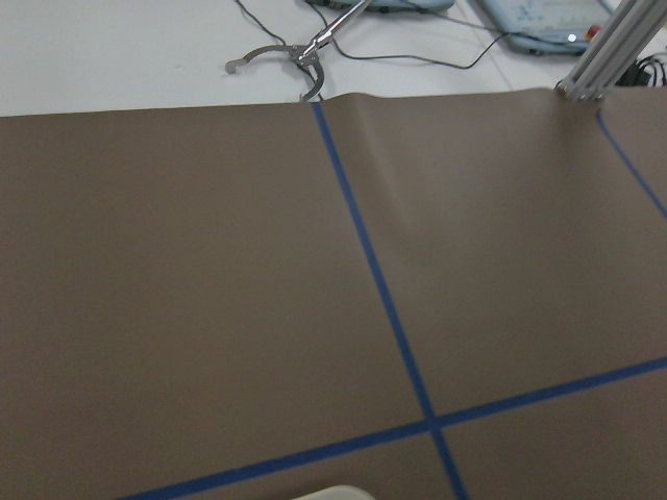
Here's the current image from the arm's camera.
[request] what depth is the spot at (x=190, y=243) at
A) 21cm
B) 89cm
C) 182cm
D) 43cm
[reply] D)
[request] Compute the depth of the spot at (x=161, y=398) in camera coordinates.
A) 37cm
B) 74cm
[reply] A)
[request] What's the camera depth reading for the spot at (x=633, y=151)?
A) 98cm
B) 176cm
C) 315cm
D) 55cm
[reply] D)
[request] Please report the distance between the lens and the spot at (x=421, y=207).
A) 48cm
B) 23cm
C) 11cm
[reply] A)
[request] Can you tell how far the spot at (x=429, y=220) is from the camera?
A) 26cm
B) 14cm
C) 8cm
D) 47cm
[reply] D)
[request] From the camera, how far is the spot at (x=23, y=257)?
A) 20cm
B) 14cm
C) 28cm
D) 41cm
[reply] D)
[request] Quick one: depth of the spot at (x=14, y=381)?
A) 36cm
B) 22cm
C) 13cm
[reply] A)
